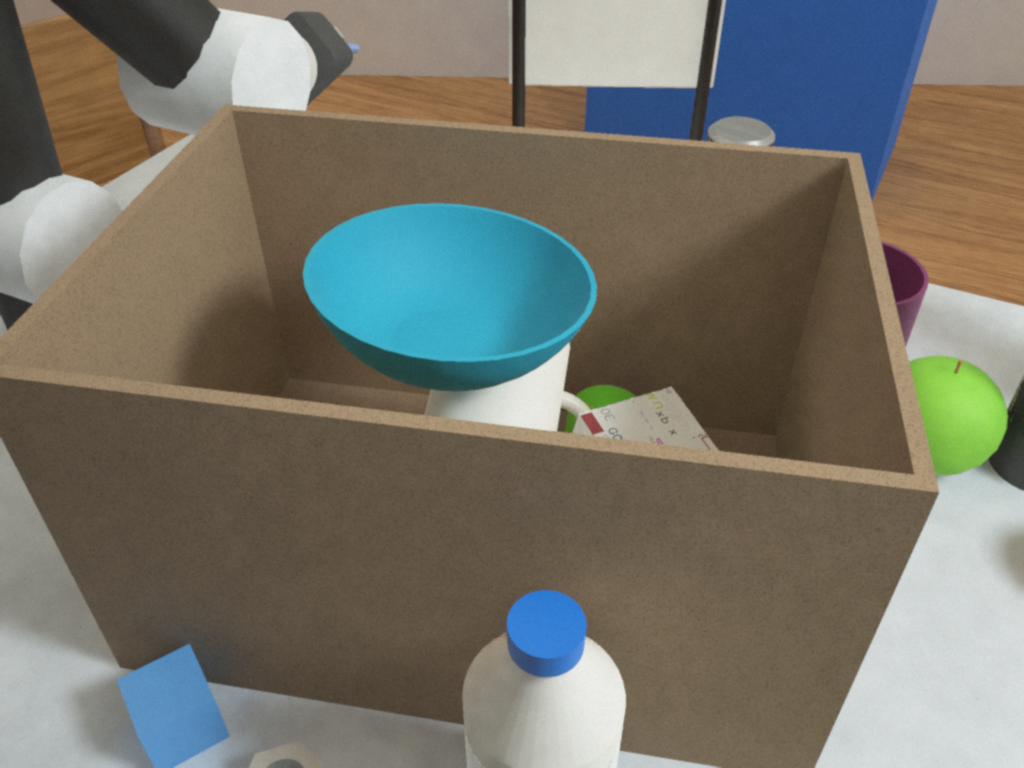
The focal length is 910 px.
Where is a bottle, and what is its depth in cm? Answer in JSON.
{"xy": [543, 692], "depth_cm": 34.8}
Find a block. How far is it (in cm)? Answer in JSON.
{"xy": [173, 708], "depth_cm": 45.9}
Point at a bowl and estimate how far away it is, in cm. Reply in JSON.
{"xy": [449, 293], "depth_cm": 53.3}
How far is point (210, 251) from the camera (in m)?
0.554
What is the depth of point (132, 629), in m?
0.488
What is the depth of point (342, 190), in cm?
58.4
